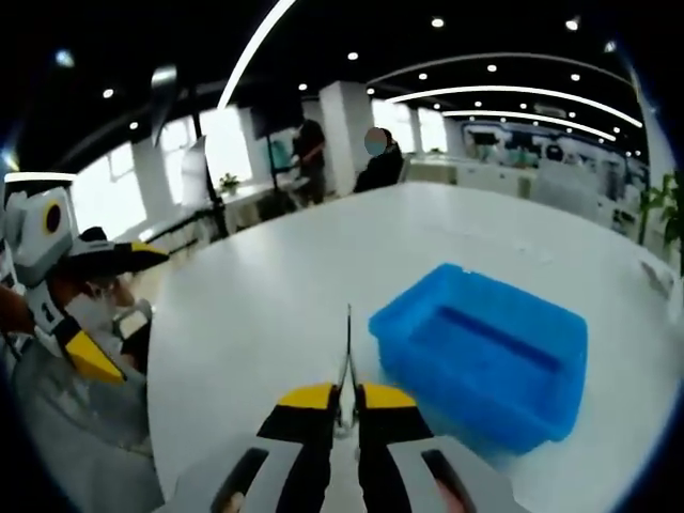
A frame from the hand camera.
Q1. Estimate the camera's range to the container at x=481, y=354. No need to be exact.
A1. 17 centimetres.

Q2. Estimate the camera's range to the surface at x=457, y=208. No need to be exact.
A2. 58 centimetres.

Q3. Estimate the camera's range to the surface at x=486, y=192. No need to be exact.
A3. 75 centimetres.

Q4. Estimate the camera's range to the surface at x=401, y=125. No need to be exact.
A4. 468 centimetres.

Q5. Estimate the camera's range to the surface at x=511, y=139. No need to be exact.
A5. 345 centimetres.

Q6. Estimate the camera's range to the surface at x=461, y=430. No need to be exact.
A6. 12 centimetres.

